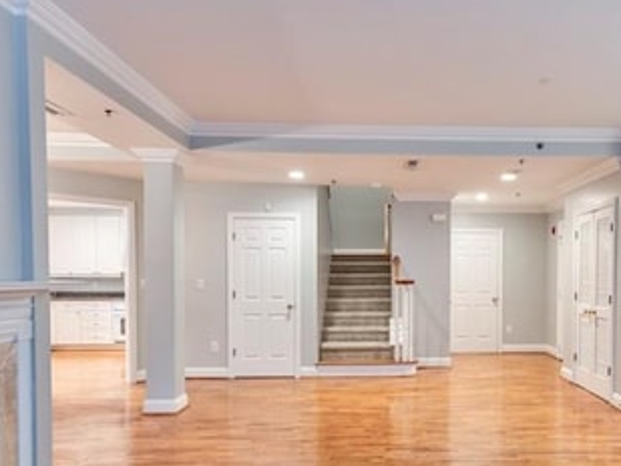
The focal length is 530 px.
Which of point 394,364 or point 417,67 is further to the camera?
point 394,364

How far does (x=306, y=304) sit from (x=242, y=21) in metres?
4.25

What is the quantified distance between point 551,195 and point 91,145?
18.7ft

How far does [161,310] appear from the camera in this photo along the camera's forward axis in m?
5.33

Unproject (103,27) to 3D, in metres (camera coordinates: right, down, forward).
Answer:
(-1.11, -1.14, 3.41)

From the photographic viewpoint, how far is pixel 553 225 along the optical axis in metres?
8.21

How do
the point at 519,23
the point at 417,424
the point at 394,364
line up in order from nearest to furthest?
the point at 519,23 < the point at 417,424 < the point at 394,364

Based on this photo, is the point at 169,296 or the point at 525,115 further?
the point at 169,296

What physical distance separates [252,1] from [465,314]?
268 inches

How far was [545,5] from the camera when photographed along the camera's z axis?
2686mm

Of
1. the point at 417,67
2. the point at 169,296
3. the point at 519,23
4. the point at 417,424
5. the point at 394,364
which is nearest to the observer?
the point at 519,23

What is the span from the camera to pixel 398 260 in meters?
7.30

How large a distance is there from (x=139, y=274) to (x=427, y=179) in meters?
3.81

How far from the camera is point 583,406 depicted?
4.75 metres

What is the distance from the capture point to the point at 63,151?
6021mm

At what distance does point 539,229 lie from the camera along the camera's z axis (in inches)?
332

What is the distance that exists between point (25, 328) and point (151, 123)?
2.07 m

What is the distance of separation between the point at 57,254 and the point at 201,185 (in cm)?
390

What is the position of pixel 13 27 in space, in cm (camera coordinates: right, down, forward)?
(-140, -99, 306)

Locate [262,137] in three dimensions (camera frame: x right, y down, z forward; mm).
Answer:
(-385, -871, 5267)

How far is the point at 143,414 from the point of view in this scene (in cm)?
526

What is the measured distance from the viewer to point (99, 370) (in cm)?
775

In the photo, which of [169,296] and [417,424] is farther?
[169,296]
